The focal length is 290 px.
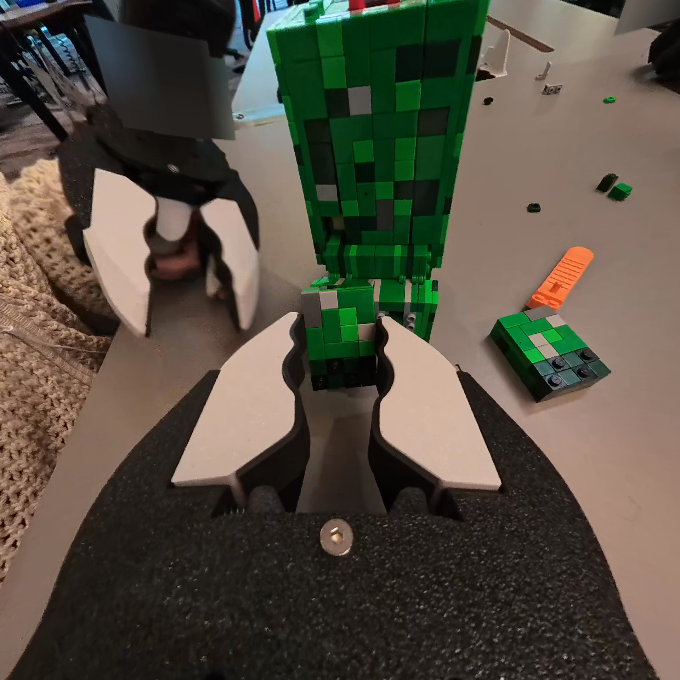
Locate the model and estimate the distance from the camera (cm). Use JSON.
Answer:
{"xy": [375, 147], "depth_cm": 10.9}

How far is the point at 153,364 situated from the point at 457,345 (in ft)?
0.70

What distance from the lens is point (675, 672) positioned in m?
0.10

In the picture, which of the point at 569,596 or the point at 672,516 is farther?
the point at 672,516

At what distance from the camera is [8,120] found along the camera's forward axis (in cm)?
337.5

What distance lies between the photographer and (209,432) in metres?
0.07

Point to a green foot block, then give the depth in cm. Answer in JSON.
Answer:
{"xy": [340, 338], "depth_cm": 13.2}

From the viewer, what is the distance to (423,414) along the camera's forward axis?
78mm

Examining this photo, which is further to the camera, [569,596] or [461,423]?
[461,423]

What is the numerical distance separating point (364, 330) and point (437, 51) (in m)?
0.10

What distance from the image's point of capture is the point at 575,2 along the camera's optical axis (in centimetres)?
246.7

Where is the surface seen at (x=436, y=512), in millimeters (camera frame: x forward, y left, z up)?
(66, -22, -40)

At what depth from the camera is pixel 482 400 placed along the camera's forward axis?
0.08 meters

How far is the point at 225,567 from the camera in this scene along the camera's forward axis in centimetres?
4.6

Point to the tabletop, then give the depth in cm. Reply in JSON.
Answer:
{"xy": [601, 464], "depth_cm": 13.6}

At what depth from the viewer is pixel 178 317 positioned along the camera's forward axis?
0.23m

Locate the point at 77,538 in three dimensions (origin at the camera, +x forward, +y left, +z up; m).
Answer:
(0.052, 0.048, -0.036)

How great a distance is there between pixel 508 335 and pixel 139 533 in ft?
0.58

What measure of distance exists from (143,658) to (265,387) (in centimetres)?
5.6

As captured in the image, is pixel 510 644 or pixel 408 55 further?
pixel 408 55
